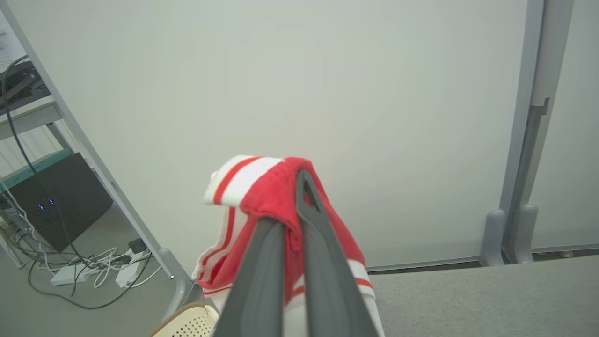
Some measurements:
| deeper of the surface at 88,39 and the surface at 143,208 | The surface at 143,208. |
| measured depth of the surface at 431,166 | 518 mm. |
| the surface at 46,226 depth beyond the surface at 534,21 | 727 mm. |
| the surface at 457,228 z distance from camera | 588 mm. |
